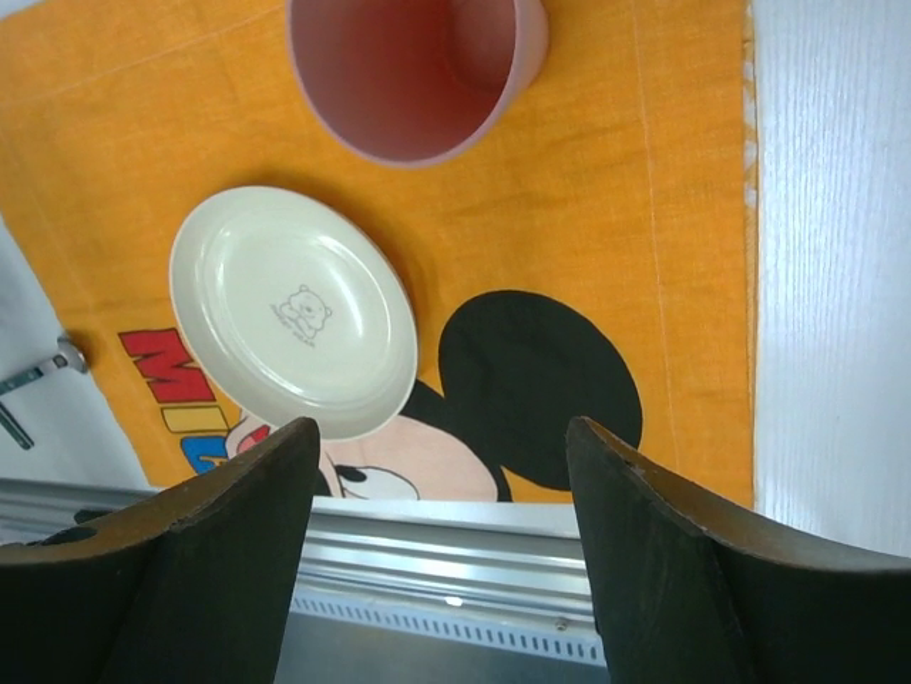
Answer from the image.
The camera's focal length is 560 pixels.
Operator: What left-right shift would put the TCP in line with the round pink plastic cup in mm?
Robot: 19 millimetres to the left.
Operator: What left-right shift would put the TCP in line with the plate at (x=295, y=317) in mm?
Robot: 115 millimetres to the left.
Operator: remaining fingertip advance to the round pink plastic cup in mm?
Robot: ~186 millimetres.
